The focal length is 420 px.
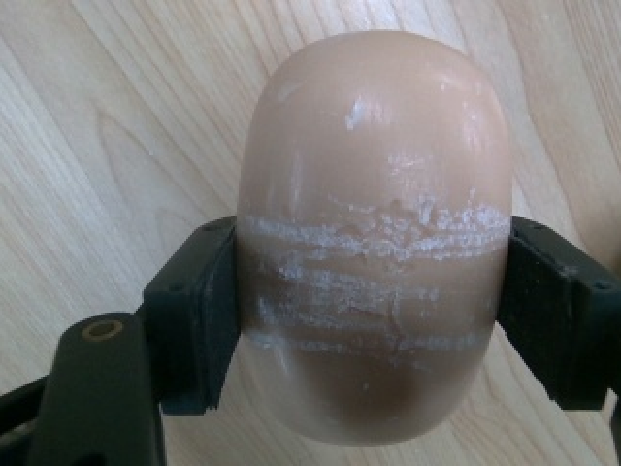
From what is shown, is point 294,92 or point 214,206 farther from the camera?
point 214,206

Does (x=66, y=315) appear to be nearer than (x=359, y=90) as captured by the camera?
No

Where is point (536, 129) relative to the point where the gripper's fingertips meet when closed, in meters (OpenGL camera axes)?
(0.050, 0.038, -0.011)

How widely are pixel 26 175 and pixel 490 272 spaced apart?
0.13 meters

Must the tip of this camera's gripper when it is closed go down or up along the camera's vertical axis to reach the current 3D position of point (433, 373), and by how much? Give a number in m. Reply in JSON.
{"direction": "down", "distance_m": 0.020}

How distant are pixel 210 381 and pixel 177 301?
0.01 metres

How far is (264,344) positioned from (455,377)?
0.122 ft

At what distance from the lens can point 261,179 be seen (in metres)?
0.08

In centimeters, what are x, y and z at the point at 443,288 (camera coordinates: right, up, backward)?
(2.4, -1.0, -7.3)

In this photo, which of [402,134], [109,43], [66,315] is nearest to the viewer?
[402,134]

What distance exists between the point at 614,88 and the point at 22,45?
16.8 centimetres

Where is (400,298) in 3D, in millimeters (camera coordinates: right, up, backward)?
(16, -11, -73)

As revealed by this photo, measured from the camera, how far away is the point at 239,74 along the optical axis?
0.12m

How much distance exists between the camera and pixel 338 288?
0.07 m

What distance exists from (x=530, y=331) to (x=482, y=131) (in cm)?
3.9

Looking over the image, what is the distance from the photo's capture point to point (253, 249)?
78mm

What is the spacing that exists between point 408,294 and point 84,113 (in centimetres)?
10.4

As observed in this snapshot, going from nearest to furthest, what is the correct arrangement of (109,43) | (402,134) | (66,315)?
1. (402,134)
2. (109,43)
3. (66,315)

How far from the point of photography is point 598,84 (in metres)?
0.12

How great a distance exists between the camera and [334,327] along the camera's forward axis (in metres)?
0.07

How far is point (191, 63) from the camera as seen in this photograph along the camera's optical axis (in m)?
0.12

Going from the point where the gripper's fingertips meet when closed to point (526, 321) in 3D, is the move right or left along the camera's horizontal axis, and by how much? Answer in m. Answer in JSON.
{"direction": "right", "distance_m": 0.024}

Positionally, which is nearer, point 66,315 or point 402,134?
point 402,134

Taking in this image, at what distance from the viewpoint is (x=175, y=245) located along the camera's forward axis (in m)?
0.13

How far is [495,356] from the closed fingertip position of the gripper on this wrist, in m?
0.07

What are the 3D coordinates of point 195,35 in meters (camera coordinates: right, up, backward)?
(-0.031, 0.054, -0.117)

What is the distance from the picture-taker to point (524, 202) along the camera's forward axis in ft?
0.42
